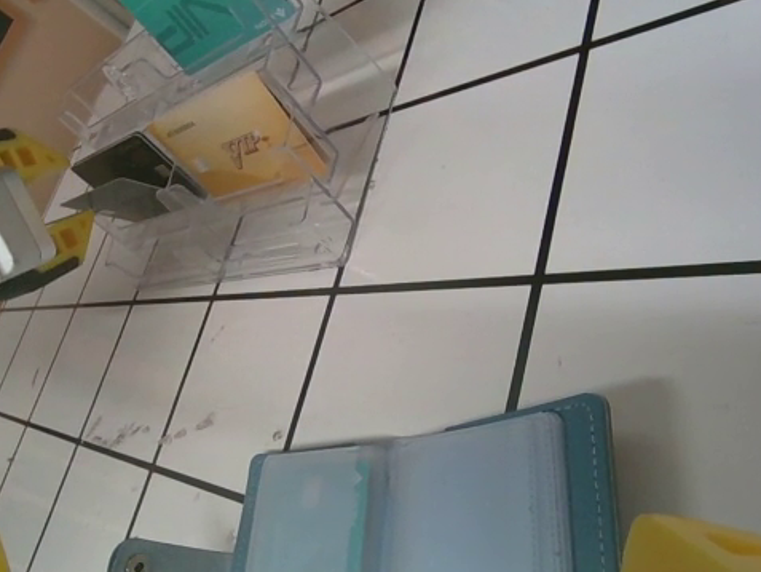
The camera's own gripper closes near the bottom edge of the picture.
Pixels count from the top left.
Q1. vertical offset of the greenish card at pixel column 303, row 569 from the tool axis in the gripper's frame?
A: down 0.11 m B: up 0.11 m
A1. A

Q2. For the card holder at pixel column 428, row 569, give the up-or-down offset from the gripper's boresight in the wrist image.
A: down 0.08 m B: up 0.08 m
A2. A

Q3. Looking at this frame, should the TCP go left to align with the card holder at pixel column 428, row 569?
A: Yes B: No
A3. B

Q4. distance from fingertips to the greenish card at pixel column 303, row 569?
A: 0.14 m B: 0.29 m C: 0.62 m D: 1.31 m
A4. A

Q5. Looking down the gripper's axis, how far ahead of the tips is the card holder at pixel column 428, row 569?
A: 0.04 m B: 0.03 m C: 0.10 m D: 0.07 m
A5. D

